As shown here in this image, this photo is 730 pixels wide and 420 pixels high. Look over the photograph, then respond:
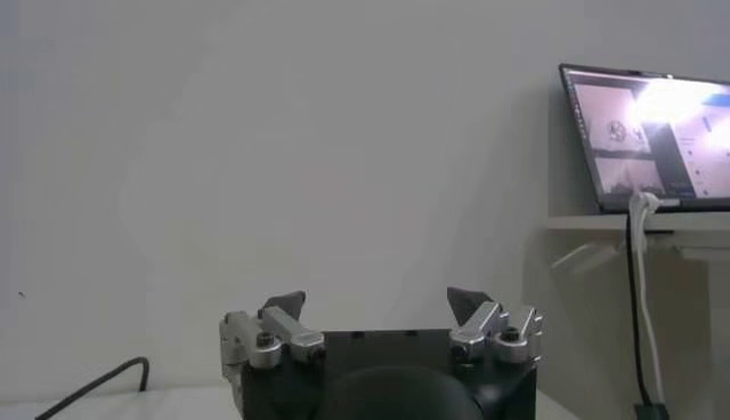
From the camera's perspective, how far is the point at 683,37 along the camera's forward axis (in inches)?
27.83

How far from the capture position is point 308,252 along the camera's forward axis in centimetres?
54.0

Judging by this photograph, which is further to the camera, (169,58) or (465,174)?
(465,174)

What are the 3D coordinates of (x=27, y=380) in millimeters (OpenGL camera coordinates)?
(-425, -204, -465)

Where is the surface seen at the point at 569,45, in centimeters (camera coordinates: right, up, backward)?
(35.1, 29.9, -64.8)

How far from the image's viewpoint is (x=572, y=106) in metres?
0.587

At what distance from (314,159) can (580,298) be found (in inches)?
19.82

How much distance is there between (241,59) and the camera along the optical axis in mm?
524

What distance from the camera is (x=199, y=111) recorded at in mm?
511

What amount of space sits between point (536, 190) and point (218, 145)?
1.648 ft

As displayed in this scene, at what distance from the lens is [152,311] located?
49.5 cm

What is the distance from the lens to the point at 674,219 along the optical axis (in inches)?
15.07

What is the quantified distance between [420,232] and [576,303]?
12.14 inches

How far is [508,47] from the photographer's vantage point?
62.0 centimetres

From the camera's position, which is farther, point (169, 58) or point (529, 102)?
point (529, 102)

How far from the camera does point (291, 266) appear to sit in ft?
1.754

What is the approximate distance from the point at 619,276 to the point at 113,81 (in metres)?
0.847

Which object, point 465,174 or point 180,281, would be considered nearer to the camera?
point 180,281

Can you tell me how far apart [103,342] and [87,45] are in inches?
15.22

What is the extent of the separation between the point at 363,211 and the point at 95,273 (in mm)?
363

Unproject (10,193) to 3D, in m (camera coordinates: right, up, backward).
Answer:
(-0.444, 0.029, -0.462)
